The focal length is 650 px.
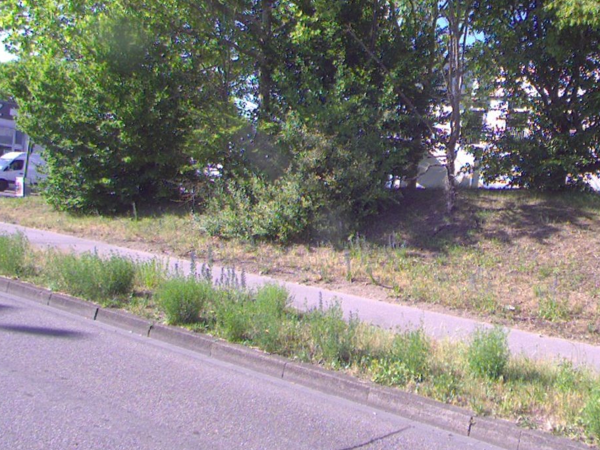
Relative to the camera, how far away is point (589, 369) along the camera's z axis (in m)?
6.06

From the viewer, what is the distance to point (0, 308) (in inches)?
338

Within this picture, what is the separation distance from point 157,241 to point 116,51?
534 centimetres

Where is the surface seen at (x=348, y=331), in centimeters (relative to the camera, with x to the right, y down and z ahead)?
(57, 118, 748)

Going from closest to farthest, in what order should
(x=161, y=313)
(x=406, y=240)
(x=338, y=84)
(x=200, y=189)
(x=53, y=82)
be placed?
(x=161, y=313), (x=406, y=240), (x=338, y=84), (x=200, y=189), (x=53, y=82)

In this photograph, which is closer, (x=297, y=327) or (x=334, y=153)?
(x=297, y=327)

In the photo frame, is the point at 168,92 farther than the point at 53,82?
No

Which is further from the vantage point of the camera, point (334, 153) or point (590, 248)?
point (334, 153)

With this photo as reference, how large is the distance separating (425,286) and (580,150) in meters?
6.16

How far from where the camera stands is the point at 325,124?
14.8m

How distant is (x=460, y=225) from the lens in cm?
1350

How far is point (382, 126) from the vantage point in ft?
50.0

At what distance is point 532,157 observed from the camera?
580 inches

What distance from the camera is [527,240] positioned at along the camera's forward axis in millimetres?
12283

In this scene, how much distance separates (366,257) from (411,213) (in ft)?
7.99

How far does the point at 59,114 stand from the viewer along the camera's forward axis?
1862cm

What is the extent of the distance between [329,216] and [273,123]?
391 cm

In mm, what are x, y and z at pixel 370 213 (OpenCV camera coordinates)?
(1573, -244, 14310)

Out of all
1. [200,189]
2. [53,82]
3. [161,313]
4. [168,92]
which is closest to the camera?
[161,313]

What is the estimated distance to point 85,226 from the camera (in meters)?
17.1

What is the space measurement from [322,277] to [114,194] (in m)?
9.27

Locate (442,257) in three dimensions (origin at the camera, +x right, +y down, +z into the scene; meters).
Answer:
(2.74, 0.59, 12.20)

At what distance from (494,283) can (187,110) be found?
827 cm
